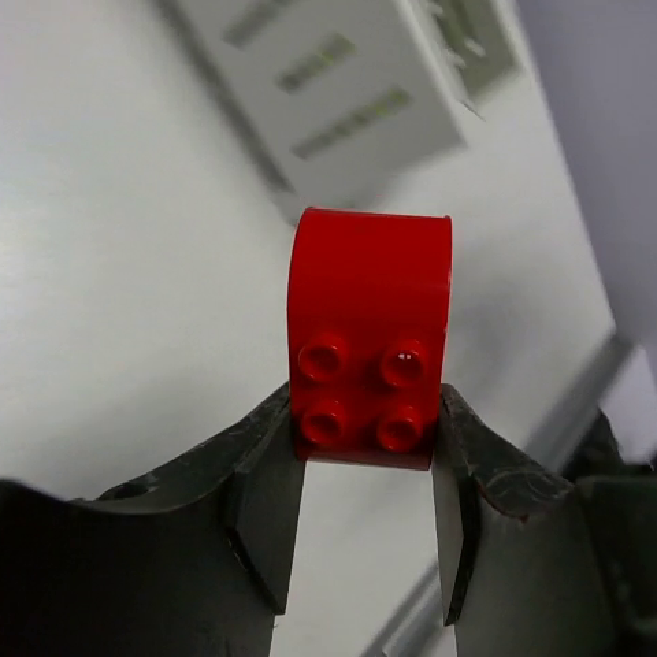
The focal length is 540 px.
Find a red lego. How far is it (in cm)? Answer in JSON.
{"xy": [368, 277], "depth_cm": 10.6}
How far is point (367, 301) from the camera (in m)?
0.11
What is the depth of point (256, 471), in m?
0.09
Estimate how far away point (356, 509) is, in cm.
33.7
